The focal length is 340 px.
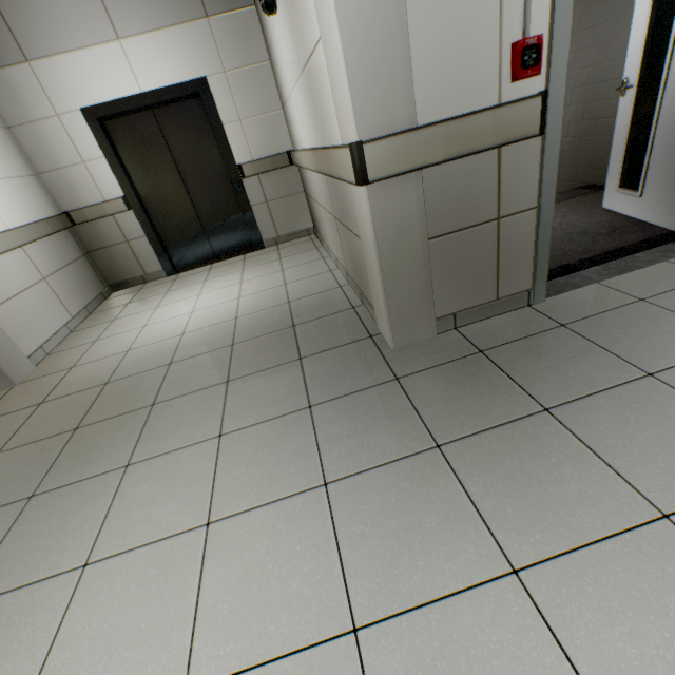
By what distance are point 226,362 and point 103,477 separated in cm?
98

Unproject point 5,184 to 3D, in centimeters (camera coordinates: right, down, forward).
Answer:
(-351, -162, 357)

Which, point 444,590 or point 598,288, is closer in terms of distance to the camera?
point 444,590

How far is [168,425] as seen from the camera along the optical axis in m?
1.98

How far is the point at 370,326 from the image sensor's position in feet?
7.91

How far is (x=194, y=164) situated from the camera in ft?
14.8

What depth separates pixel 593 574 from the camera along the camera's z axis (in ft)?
3.14

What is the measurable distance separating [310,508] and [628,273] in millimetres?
2461

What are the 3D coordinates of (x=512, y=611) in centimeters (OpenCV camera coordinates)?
(48, 75, 93)

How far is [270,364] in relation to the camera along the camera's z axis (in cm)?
229

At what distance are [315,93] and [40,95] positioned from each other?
3828 millimetres

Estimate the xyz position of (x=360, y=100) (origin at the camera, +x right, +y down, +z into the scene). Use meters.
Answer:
(0.10, -1.02, 1.45)

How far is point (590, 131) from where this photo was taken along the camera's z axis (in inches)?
151

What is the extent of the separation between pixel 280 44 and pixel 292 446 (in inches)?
132

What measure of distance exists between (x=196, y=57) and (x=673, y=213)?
4.96m

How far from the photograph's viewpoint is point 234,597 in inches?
44.1

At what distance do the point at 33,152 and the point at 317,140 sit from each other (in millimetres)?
3858

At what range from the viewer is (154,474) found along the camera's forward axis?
5.51 ft

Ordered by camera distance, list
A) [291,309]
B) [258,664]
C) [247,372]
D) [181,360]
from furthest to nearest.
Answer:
[291,309], [181,360], [247,372], [258,664]

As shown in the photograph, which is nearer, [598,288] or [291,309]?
[598,288]

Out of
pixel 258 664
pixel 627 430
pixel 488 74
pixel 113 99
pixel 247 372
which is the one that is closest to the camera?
pixel 258 664

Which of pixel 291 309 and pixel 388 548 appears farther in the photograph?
pixel 291 309

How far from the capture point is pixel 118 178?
4.30m
